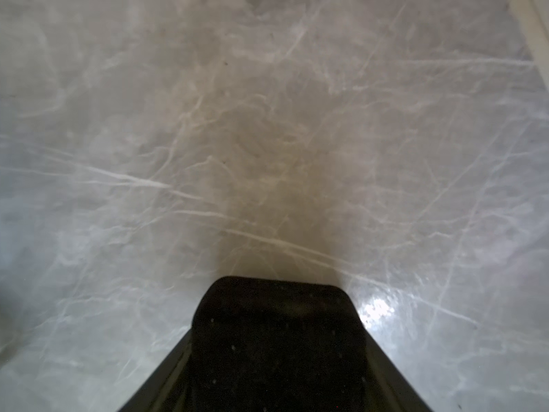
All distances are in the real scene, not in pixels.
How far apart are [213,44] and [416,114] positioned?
86mm

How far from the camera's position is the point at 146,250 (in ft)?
0.36

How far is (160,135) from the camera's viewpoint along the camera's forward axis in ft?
0.33

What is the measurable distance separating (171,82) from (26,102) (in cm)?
6.8

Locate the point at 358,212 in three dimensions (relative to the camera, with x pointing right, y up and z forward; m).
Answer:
(0.036, -0.003, 0.100)

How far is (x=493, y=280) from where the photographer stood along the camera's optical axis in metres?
0.10

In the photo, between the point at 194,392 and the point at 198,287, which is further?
the point at 198,287

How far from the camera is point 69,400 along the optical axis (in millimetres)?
124

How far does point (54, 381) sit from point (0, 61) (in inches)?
5.90

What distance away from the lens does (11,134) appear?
104 mm

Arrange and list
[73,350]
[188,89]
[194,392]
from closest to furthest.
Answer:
1. [194,392]
2. [188,89]
3. [73,350]

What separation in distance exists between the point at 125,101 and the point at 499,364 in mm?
200

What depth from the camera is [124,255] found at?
11.0 cm

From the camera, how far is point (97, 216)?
10.7 cm

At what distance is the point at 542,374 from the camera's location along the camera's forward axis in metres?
0.11

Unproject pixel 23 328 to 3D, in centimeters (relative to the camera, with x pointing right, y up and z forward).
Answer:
(-13.2, -6.0, 11.9)

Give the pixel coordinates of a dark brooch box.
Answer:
(277, 320)

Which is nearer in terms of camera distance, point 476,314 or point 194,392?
point 194,392
